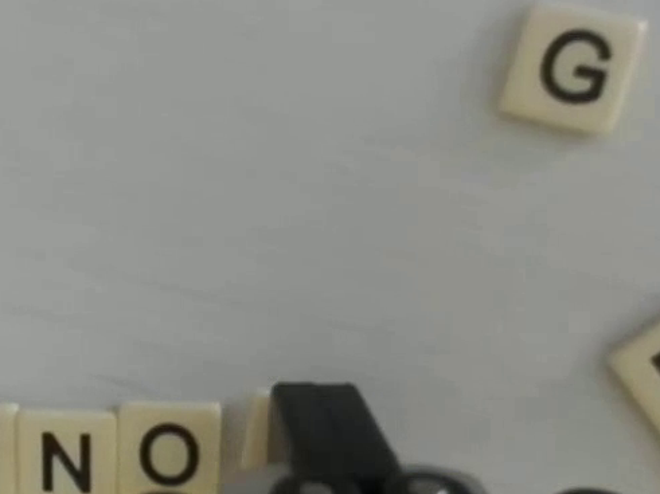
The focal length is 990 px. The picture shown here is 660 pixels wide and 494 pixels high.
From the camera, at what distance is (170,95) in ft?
0.582

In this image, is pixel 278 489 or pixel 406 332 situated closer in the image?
pixel 278 489

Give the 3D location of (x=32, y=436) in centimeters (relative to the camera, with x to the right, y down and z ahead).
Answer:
(-5.6, 3.6, 18.0)

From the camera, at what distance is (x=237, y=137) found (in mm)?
179

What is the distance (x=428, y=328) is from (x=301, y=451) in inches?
1.90

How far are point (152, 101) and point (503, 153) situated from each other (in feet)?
0.203

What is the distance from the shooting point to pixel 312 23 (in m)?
0.178

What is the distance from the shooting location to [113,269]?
7.06 inches

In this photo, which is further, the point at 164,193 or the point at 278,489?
the point at 164,193

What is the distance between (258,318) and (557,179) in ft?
0.185

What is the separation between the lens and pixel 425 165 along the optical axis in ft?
0.591

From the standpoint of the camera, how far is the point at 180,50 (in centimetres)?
17.7

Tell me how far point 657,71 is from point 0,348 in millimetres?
125

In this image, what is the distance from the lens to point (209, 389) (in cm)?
18.2

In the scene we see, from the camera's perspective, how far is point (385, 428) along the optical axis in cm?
18.3

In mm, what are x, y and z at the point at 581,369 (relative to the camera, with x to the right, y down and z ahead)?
(43, 22, 184)

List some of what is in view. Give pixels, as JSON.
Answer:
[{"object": "partly hidden tile", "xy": [257, 435]}]
